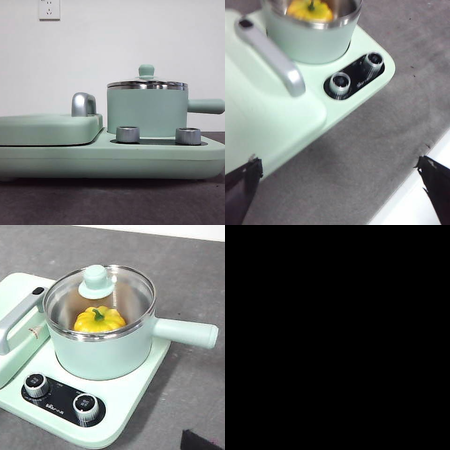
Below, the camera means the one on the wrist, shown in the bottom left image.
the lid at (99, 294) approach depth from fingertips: 305 millimetres
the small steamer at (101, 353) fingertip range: 280 millimetres
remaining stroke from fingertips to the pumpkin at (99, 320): 336 millimetres
